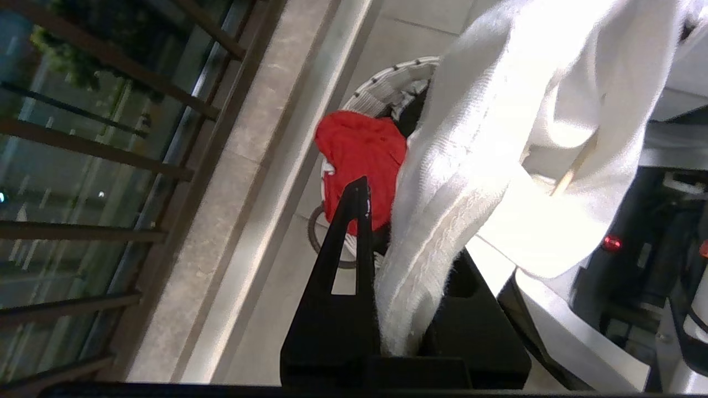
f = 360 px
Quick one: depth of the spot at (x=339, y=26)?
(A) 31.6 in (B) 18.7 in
A
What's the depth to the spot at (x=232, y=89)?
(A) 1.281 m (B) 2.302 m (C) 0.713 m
C
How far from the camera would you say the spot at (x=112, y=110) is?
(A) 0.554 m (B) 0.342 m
A
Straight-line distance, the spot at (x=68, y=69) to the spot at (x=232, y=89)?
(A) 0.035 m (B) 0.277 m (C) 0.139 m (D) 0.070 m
B
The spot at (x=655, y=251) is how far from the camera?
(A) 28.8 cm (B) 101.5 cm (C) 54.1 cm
C
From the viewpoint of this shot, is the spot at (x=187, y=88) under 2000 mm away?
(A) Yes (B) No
A
